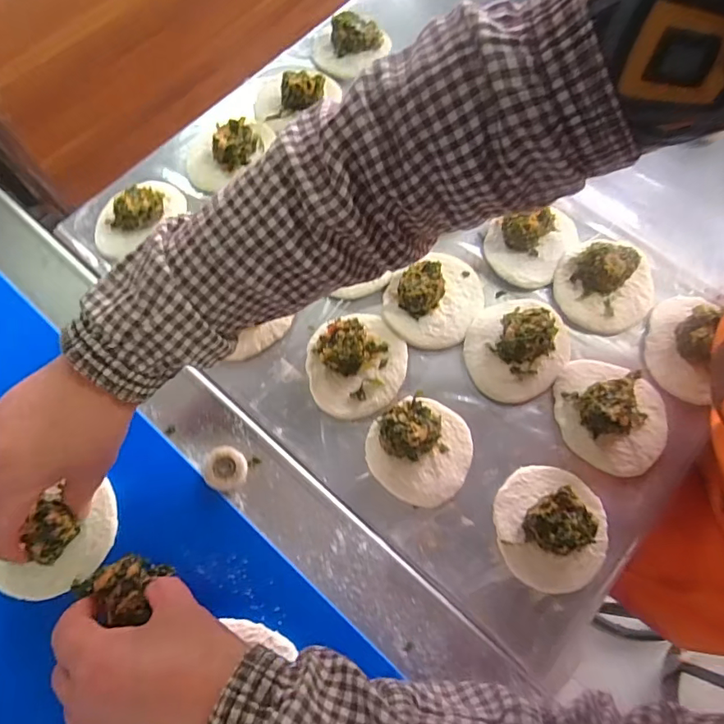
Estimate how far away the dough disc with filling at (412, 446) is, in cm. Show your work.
Endpoints: (419, 396), (419, 507)
Actual size ≈ 8.9 cm
Size in the image = 507 - 396 = 111 px
Focal length ≈ 490 px
Depth = focal length * actual size / size in the image = 490 * 8.9 / 111 = 39.3 cm
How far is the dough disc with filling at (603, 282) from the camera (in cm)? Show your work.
Endpoints: (551, 287), (654, 287)
Actual size ≈ 9.5 cm
Size in the image = 654 - 551 = 103 px
Depth = focal length * actual size / size in the image = 490 * 9.5 / 103 = 45.2 cm
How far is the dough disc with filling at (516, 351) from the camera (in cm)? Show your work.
Endpoints: (462, 351), (570, 351)
Actual size ≈ 9.4 cm
Size in the image = 570 - 462 = 108 px
Depth = focal length * actual size / size in the image = 490 * 9.4 / 108 = 42.6 cm
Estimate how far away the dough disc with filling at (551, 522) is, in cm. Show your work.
Endpoints: (550, 466), (550, 595)
Actual size ≈ 9.6 cm
Size in the image = 595 - 466 = 129 px
Depth = focal length * actual size / size in the image = 490 * 9.6 / 129 = 36.5 cm
